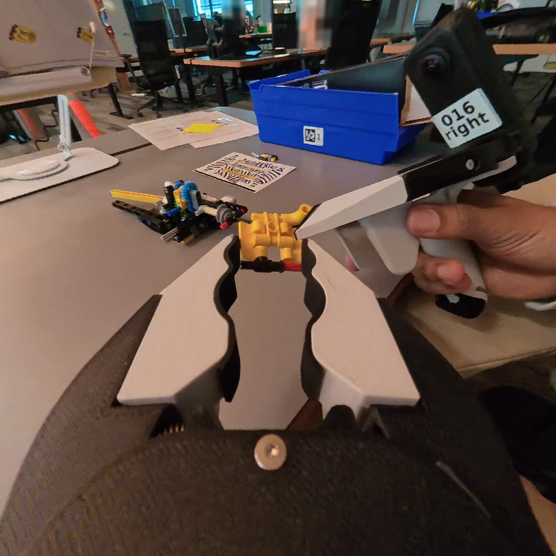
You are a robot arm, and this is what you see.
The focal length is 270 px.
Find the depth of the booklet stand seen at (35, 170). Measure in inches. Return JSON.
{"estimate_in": 17.7}
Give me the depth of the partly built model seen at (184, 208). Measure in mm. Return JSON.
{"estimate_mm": 292}
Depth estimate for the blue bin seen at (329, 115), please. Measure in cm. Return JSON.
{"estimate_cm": 43.5}
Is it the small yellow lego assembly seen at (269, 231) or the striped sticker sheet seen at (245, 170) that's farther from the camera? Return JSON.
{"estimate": "striped sticker sheet"}
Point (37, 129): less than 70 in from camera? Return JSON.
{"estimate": false}
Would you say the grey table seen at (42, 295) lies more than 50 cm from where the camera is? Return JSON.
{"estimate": false}
